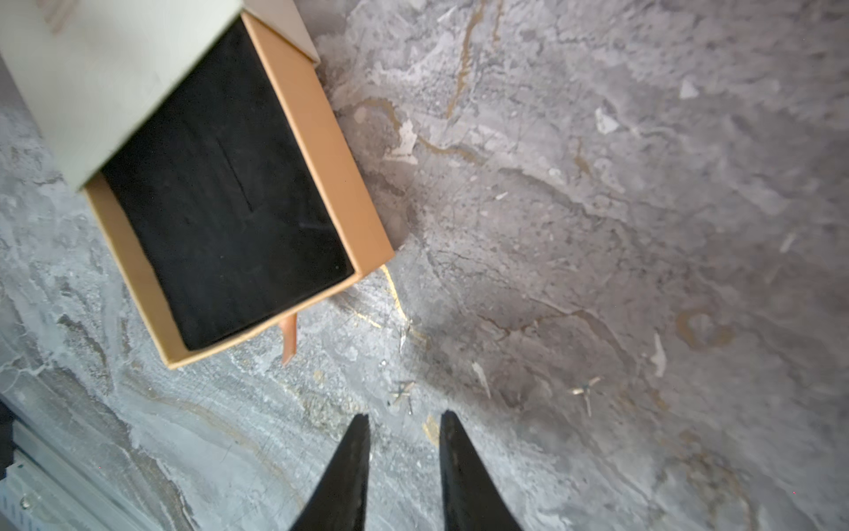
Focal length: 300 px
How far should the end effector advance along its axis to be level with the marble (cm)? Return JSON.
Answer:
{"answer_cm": 3}
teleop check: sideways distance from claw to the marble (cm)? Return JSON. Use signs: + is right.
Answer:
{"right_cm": 6}
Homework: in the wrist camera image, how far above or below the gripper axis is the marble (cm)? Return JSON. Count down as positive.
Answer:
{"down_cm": -7}
